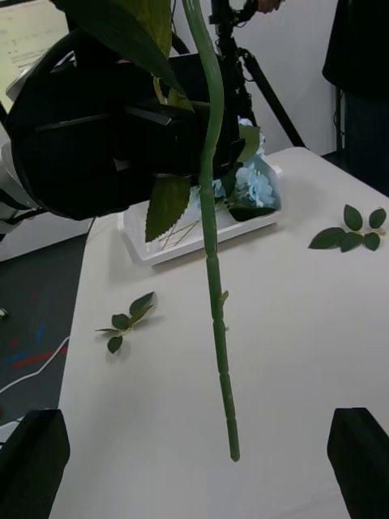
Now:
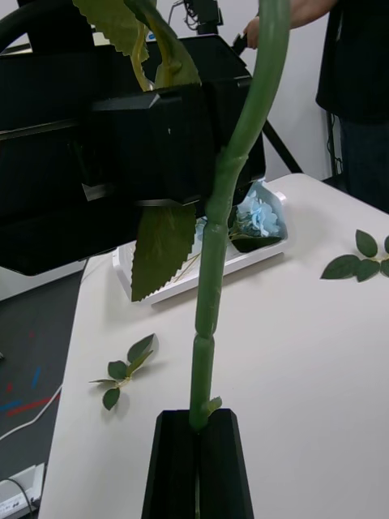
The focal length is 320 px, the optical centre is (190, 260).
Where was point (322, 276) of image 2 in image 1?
[309, 246]
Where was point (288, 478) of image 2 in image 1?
[262, 408]
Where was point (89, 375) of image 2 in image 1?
[95, 325]
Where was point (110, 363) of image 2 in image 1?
[114, 316]
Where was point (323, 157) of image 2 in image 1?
[328, 131]
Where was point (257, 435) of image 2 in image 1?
[239, 376]
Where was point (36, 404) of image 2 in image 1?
[40, 357]
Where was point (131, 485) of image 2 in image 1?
[132, 412]
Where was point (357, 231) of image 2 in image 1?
[346, 206]
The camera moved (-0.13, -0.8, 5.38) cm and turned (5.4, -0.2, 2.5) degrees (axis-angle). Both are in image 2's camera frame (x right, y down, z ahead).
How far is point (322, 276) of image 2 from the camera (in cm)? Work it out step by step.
Same point in image 1: (309, 246)
Lens distortion: small
With the camera's turn undone = (309, 246) rotated by (-5.4, 0.2, -2.5) degrees = (310, 271)
Parallax in x = 310 - 322 = -12 px
Pixels from centre = 310 - 190 = 120 px
Depth = (focal length × move right - pixels from centre × move ahead) / parallax = (320 × (-0.13) - 120 × 5.38) / (-12) = (-41.6 - 645.6) / (-12) = -687.2 / (-12) = 57.3 cm
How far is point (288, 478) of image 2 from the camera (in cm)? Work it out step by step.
Same point in image 1: (262, 408)
Lens distortion: small
With the camera's turn undone = (262, 408) rotated by (-5.4, 0.2, -2.5) degrees = (274, 443)
Parallax in y = 443 - 478 = -35 px
Pixels from centre = 443 - 260 = 183 px
Depth = (focal length × move down - pixels from centre × move ahead) / parallax = (320 × (-0.8) - 183 × 5.38) / (-35) = (-256 - 984.54) / (-35) = -1240.54 / (-35) = 35.4 cm
